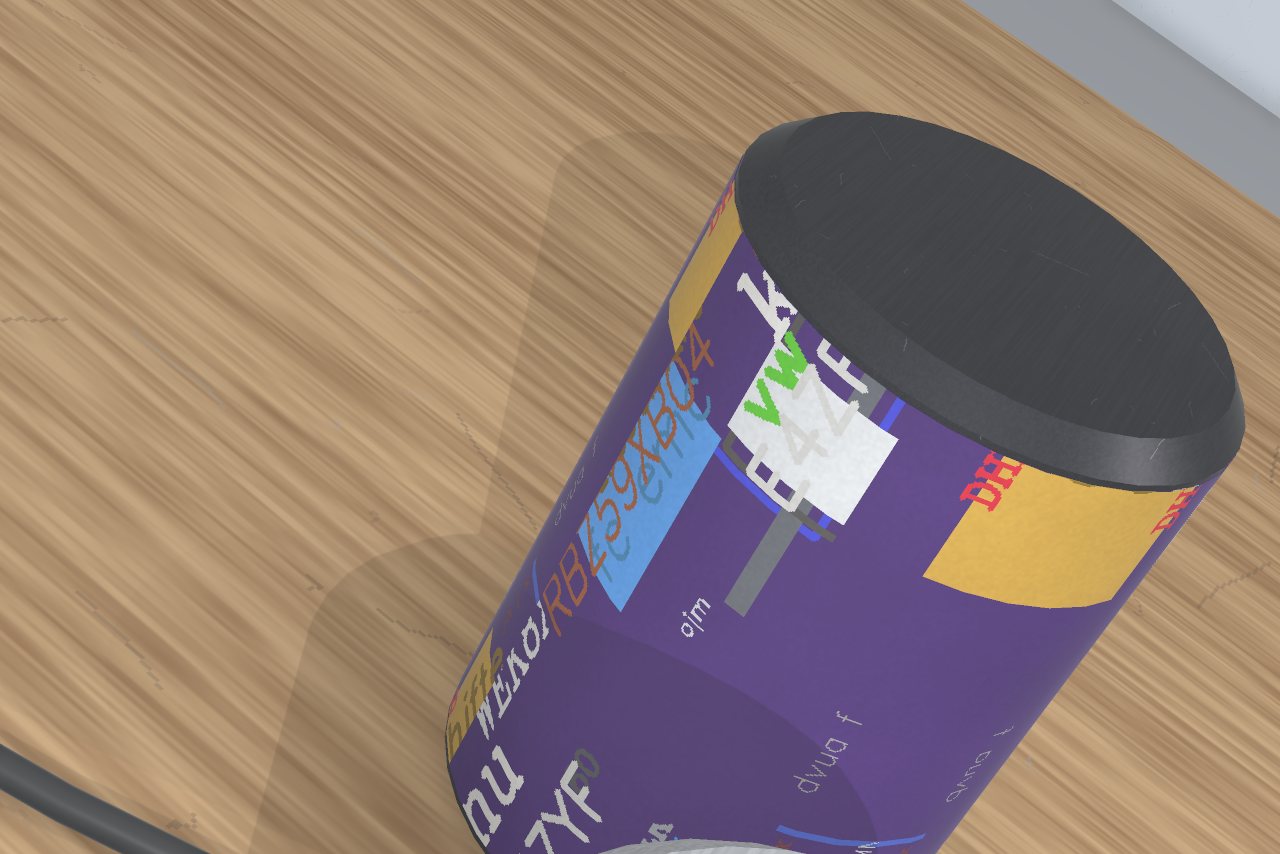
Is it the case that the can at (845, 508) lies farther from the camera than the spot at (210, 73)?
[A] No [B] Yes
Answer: [A] No
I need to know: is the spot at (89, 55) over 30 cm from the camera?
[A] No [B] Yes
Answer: [B] Yes
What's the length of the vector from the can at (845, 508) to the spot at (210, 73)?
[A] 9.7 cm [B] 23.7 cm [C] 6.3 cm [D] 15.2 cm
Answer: [B] 23.7 cm
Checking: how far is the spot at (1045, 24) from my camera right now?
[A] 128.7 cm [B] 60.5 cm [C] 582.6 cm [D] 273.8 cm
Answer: [D] 273.8 cm
